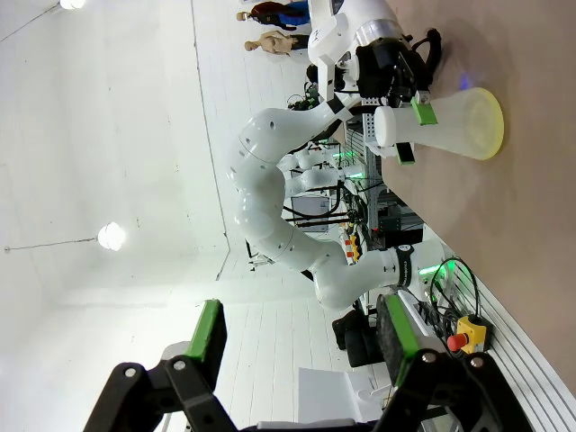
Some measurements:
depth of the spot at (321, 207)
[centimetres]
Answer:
about 285.3 cm
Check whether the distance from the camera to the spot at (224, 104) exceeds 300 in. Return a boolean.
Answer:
false
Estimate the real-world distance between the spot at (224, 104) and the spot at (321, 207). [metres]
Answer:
about 2.265 m
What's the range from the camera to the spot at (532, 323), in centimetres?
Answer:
about 32.4 cm
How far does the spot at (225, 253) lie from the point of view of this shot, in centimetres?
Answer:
about 474.7 cm
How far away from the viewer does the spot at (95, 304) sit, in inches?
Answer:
about 138.1 in
